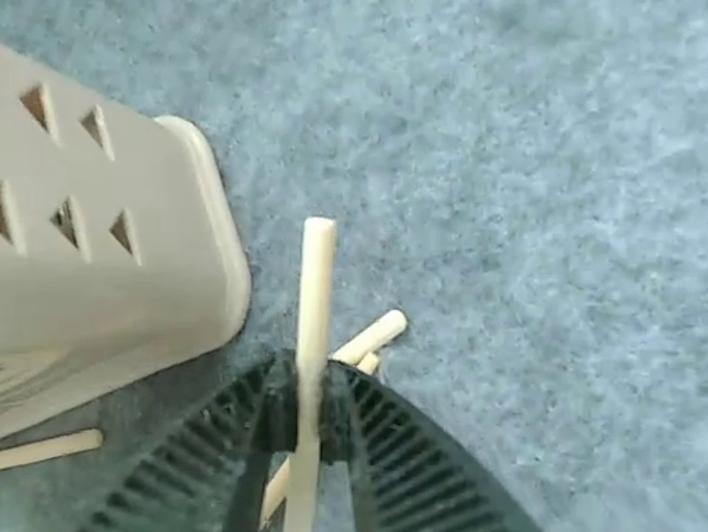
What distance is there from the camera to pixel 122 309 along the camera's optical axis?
13.7cm

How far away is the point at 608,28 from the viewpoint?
146 millimetres

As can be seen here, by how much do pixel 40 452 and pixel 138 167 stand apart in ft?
0.338

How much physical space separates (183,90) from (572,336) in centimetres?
13.3

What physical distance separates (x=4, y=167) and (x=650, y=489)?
146 mm

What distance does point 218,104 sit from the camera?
18.7cm

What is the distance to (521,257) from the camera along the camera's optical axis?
149 mm

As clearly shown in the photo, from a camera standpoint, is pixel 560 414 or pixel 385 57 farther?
pixel 385 57

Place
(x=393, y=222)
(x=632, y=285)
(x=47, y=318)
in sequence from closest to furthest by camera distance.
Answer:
(x=47, y=318)
(x=632, y=285)
(x=393, y=222)

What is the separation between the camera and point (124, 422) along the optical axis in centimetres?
18.9

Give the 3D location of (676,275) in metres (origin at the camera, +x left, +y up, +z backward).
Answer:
(-0.070, -0.002, -0.137)

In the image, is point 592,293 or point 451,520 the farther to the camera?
point 592,293

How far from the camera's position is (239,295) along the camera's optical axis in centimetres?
17.4

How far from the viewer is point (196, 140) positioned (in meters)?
0.182

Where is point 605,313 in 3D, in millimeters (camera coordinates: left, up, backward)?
(-56, -11, -141)

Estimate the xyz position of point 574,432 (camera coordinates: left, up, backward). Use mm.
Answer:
(-49, -37, -142)

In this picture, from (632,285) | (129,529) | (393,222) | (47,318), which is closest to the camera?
(129,529)

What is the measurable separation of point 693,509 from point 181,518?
107 millimetres

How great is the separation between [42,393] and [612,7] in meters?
0.184

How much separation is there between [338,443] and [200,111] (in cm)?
11.6

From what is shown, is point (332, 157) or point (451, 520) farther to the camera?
point (332, 157)

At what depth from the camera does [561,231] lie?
0.146 m

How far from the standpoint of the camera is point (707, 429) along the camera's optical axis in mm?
133
